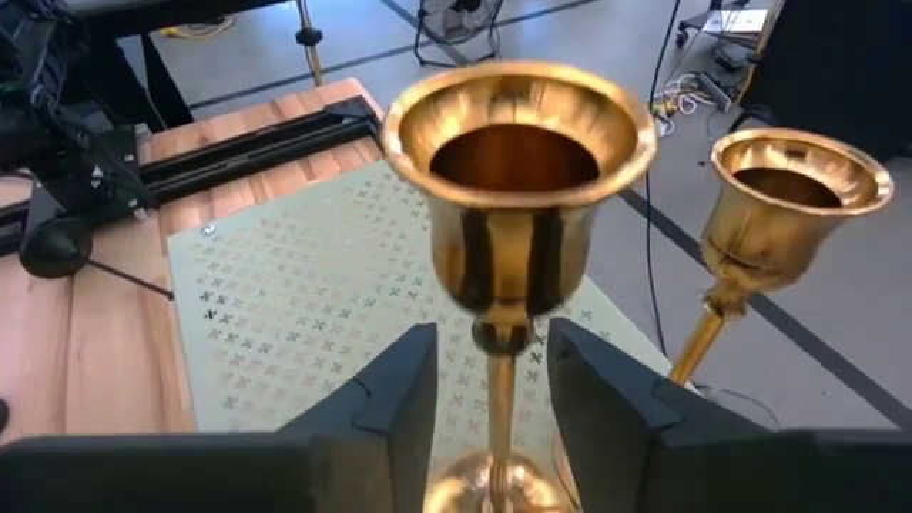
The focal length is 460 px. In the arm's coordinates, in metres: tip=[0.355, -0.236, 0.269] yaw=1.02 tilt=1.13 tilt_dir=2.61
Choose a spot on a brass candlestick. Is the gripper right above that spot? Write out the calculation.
Brass candlestick: at (512, 230)
Where the gripper would land: (489, 507)
Gap right in the image ≈ 0.001 m
Gap up in the image ≈ -0.015 m, after correcting for the viewing angle (in raw pixels, the point is above the landing spot)
Image right, in the arm's axes = (cos(yaw), sin(yaw)) = (cos(1.02), sin(1.02)) = (0.523, 0.852)
Image up, in the arm's axes = (-sin(yaw), cos(yaw)) = (-0.852, 0.523)
Move = gap right × image right + gap up × image up = 0.001 × (0.523, 0.852) + (-0.015) × (-0.852, 0.523) = (0.013, -0.007) m
Goal = tip + move = (0.355, -0.236) + (0.013, -0.007) = (0.368, -0.243) m
Distance to move = √(0.013² + (-0.007)²) = 0.015 m
Lined up (within 0.02 m)? 0.015 < 0.02, so yes
